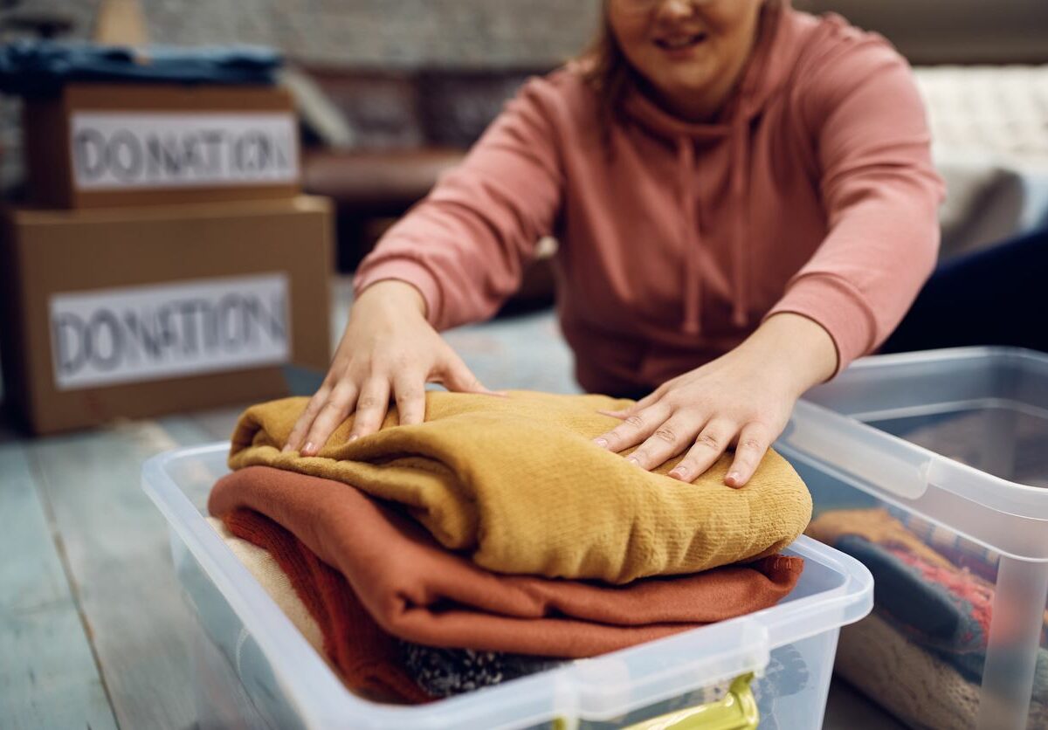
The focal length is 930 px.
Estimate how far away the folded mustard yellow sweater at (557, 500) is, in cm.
43.4
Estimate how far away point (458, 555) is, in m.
0.43
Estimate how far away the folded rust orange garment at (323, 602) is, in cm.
43.7
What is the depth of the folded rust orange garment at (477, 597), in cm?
42.4
